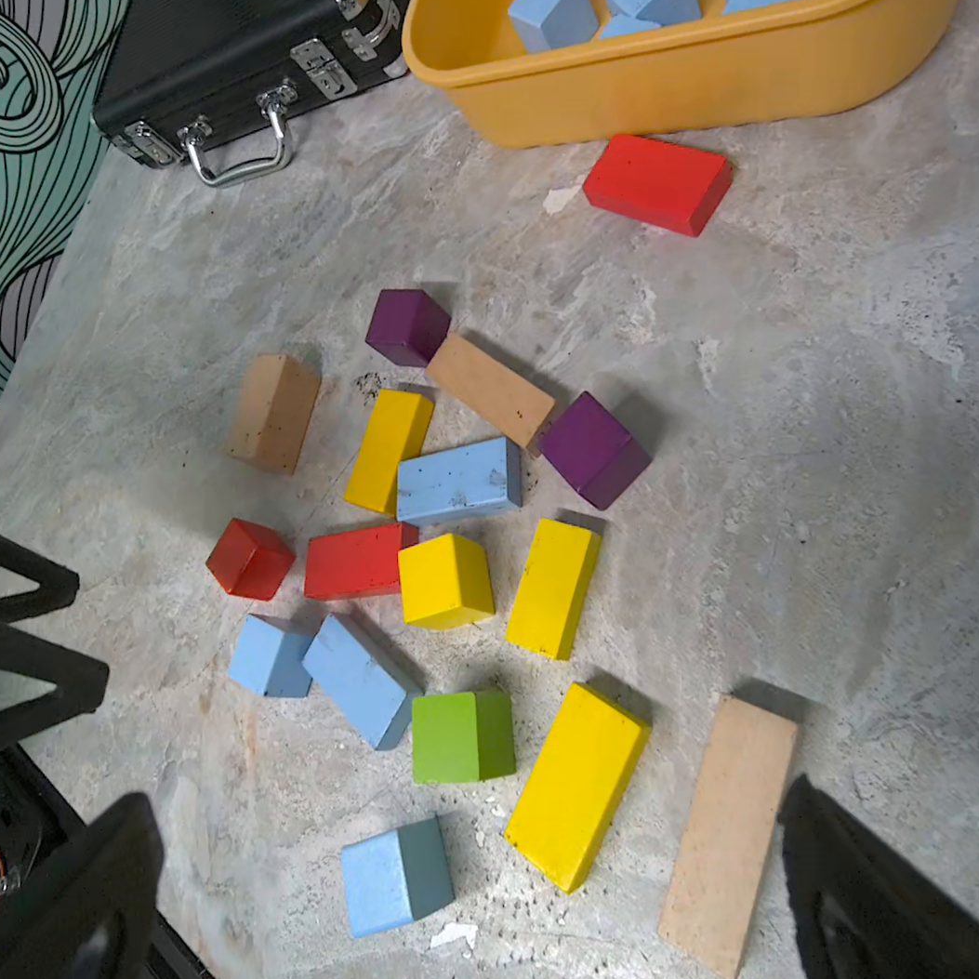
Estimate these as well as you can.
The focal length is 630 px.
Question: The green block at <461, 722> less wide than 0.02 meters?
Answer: no

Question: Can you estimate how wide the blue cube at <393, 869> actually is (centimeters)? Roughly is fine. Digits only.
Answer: 4

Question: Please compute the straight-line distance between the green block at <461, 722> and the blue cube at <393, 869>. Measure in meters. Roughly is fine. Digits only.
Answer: 0.06

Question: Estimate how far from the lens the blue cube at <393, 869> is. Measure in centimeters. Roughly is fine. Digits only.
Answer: 24

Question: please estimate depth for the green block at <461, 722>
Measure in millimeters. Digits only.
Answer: 242

